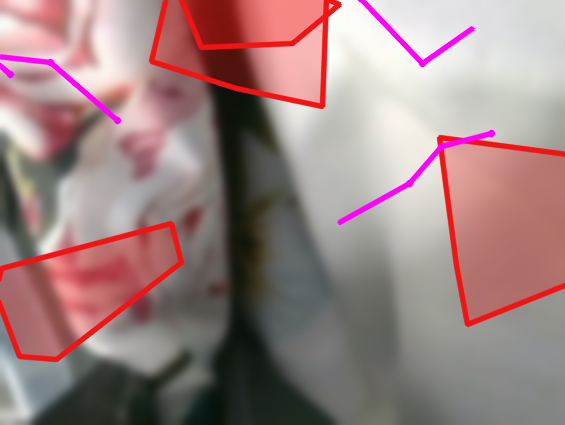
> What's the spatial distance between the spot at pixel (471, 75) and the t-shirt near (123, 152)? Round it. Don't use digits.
Five centimetres
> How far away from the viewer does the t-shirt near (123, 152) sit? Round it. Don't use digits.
Nine centimetres
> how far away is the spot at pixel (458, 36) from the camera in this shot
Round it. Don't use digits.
Eight centimetres
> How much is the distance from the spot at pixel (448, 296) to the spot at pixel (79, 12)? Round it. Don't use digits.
Six centimetres
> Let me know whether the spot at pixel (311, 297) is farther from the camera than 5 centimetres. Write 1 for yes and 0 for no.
1
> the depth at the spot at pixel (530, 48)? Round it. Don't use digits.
Eight centimetres
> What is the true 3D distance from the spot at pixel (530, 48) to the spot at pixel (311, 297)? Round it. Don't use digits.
Six centimetres
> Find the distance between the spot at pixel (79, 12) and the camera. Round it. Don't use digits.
Nine centimetres
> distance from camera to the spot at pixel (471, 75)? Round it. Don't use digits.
Eight centimetres
